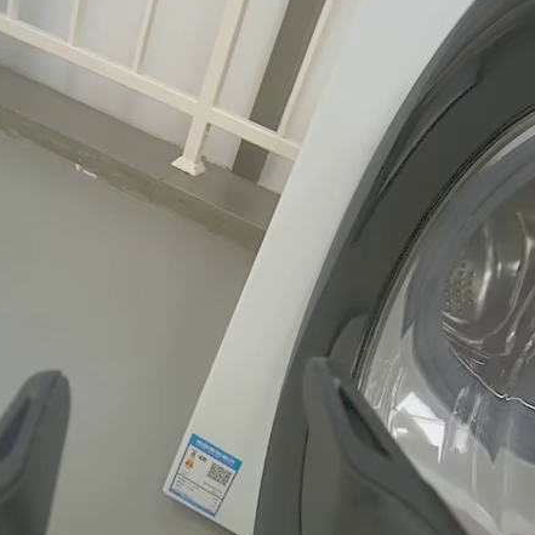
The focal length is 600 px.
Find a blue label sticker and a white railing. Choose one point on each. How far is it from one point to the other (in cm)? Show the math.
Blue label sticker: pixel (212, 474), depth ~ 63.4 cm
White railing: pixel (210, 114), depth ~ 123.3 cm
Difference in the image plane ~ 54.6 cm
Depth difference = 123.3 - 63.4 = 59.9 cm
Distance = sqrt(difference in the image plane**2 + depth difference**2) = sqrt(54.6**2 + 59.9**2) = 81.1 cm
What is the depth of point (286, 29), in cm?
118.4
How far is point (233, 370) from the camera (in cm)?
57.2
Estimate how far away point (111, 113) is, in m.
1.408
